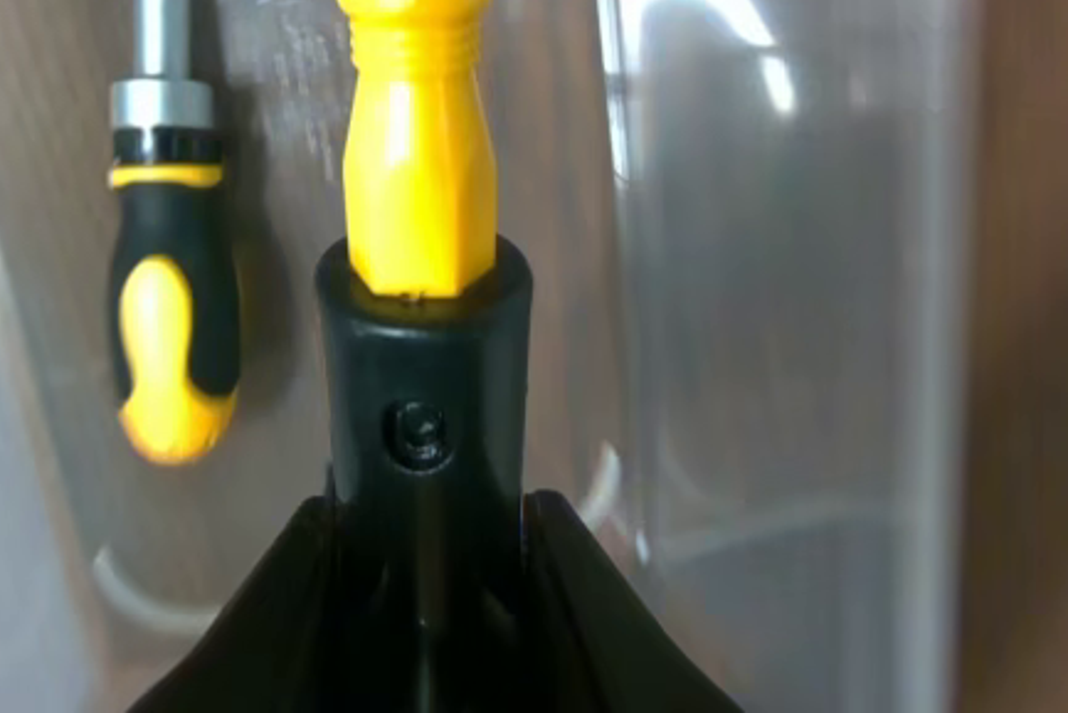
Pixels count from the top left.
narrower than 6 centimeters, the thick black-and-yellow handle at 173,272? yes
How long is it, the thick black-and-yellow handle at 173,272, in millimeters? 76 millimeters, roughly.
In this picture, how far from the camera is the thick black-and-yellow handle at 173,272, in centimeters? Looks like 17.8 centimeters.
